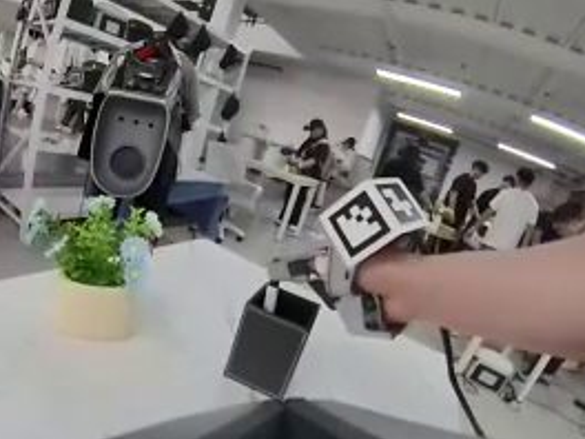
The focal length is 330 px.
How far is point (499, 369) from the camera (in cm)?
191.2
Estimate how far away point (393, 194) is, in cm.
33.8
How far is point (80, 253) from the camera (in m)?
0.41
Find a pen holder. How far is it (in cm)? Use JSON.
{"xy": [273, 340], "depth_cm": 40.4}
